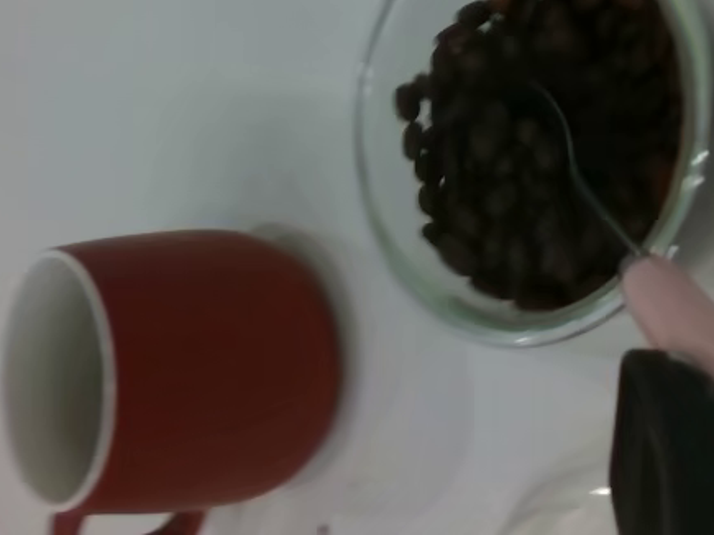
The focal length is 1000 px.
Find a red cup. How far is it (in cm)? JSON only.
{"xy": [169, 374], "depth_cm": 29.1}
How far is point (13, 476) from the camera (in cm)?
52.6
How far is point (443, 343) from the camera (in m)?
0.310
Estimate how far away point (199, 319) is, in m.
0.303
